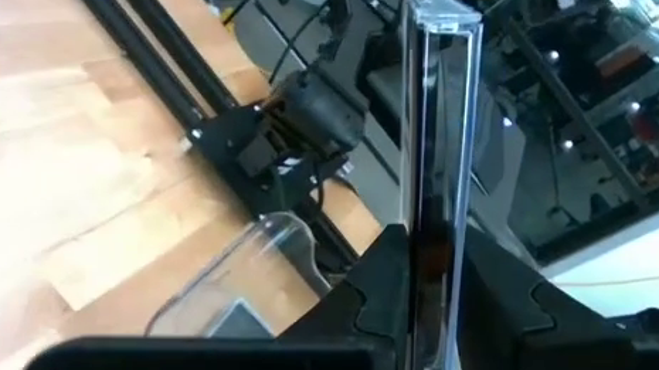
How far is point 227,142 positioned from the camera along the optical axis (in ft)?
1.58

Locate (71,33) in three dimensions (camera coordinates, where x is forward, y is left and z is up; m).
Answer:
(0.452, 0.246, 0.146)

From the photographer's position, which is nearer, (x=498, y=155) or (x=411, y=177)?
(x=411, y=177)

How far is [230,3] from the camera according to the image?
2319mm

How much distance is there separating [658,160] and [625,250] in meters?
0.66

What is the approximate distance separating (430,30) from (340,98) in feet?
1.20

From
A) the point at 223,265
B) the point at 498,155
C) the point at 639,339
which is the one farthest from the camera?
the point at 498,155

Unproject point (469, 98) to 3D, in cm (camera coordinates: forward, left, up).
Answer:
(7.4, -2.3, 1.4)

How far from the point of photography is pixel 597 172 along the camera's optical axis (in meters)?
3.09

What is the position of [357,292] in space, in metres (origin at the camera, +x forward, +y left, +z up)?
(0.069, -0.004, -0.016)

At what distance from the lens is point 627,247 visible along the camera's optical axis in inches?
110.54

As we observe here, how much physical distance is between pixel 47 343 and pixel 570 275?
3.33 meters

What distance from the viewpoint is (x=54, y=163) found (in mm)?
377

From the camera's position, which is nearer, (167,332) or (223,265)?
(167,332)

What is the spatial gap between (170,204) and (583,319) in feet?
1.35

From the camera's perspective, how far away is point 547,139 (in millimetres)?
3226

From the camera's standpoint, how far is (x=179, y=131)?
48.3 cm

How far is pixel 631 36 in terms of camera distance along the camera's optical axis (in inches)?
112.51

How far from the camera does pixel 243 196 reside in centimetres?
47.3

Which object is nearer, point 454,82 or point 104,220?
point 454,82

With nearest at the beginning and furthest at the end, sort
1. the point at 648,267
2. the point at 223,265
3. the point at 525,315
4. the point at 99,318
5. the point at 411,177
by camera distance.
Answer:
the point at 525,315, the point at 411,177, the point at 99,318, the point at 223,265, the point at 648,267

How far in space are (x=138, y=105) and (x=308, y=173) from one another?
184mm

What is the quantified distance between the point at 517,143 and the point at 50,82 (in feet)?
3.36
